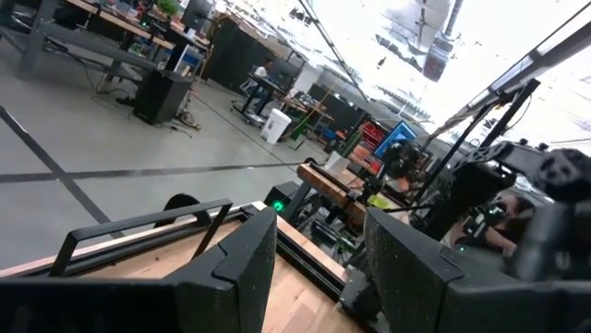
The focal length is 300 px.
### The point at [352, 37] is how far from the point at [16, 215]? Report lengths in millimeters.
My estimate is 4569 mm.

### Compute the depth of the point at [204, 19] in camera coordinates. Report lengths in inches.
About 164.8 in.

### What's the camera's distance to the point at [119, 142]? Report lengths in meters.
Its depth is about 2.599 m.

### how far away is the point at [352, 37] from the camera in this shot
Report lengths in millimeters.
Estimated at 4698 mm.

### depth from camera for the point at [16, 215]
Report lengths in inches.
About 56.1 in.

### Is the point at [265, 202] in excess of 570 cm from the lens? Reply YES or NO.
NO

